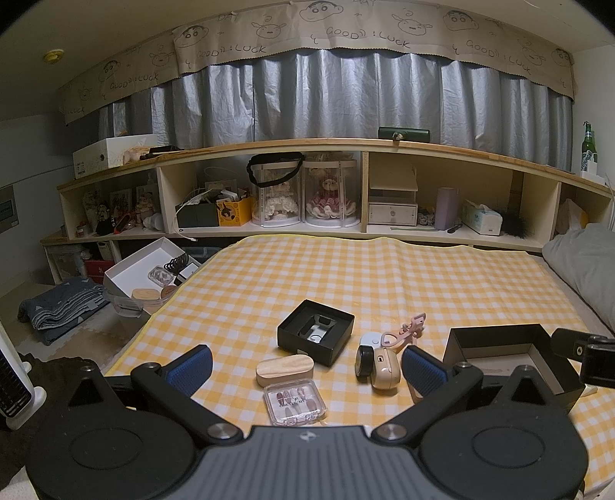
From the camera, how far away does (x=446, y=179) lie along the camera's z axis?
95.4 centimetres

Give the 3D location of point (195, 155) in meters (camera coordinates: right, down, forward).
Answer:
(-0.367, -0.412, 0.827)

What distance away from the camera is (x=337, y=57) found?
34.29 inches

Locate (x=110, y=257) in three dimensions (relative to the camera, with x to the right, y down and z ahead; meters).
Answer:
(-0.920, -0.108, 1.109)

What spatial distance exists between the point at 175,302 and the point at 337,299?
1.154 ft

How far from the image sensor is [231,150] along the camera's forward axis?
31.45 inches

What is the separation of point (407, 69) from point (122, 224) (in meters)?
1.376

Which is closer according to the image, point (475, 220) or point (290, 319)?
point (290, 319)

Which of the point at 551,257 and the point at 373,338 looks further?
the point at 551,257

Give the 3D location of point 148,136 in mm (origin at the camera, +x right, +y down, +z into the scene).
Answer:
(-663, -603, 952)

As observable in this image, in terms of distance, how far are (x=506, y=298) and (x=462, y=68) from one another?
942 millimetres

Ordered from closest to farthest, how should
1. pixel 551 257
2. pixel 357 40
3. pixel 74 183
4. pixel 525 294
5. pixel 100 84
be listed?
pixel 525 294, pixel 551 257, pixel 357 40, pixel 74 183, pixel 100 84

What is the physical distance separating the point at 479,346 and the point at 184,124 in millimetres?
1348

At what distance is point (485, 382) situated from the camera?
0.083 metres

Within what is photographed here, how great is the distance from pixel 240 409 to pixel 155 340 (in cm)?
22.8

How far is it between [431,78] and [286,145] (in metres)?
0.690

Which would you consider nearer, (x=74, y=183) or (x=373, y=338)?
(x=373, y=338)

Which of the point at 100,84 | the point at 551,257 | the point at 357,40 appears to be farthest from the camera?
the point at 100,84

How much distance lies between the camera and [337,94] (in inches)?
37.29

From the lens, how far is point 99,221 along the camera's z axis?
3.660ft

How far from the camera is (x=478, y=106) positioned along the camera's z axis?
85.5cm

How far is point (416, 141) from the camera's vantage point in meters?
0.781

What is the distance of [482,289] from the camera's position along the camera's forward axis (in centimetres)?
62.0
